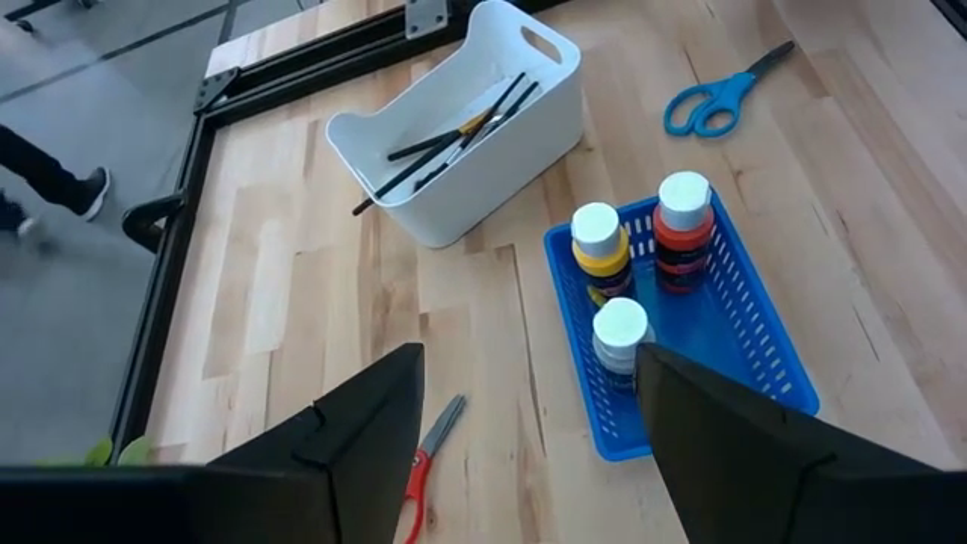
[request] Moving the blue basket @ (716, 324) horizontally to reach the red scissors @ (438, 432): right or left?
[reply] Left.
[request] With the red scissors @ (438, 432) as the fixed target, is the blue basket @ (716, 324) moved down or up in the image?
[reply] Down.
